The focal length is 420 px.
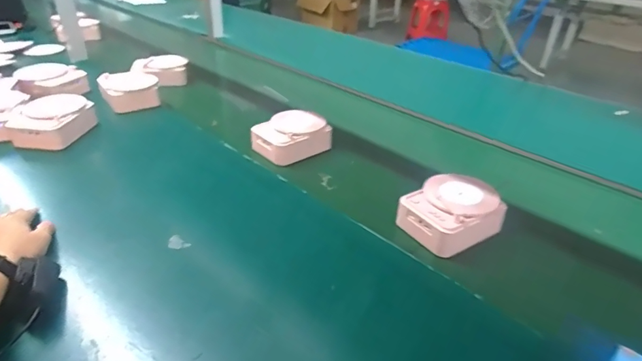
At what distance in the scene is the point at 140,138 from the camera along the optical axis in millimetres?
816

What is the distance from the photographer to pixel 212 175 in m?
0.671

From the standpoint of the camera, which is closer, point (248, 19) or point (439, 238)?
point (439, 238)

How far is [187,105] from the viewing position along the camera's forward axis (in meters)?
0.940

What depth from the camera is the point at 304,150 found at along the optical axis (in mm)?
765

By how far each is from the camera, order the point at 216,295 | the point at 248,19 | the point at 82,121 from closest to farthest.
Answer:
1. the point at 216,295
2. the point at 82,121
3. the point at 248,19

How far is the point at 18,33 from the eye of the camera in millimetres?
1403

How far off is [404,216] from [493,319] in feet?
0.573

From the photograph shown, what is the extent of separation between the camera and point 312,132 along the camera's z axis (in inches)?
30.35

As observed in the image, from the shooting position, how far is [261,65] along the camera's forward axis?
148.3 centimetres

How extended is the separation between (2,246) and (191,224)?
20.9 cm

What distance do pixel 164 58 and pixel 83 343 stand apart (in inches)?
33.77

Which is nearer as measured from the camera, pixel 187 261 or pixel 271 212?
pixel 187 261

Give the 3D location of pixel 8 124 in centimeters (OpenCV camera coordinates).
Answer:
(-55.0, -9.8, 74.5)

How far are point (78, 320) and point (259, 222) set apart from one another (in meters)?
0.238

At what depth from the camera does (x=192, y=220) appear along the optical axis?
58.9 cm

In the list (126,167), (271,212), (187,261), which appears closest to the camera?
(187,261)

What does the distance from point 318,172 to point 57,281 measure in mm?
407

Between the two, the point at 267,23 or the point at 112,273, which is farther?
the point at 267,23

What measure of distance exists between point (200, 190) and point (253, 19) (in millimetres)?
1177

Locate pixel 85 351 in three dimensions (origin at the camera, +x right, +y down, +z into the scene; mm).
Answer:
(-227, 165, 409)

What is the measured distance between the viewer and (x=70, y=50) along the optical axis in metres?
1.216

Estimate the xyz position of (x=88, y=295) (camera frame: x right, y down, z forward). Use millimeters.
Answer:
(-256, 127, 467)
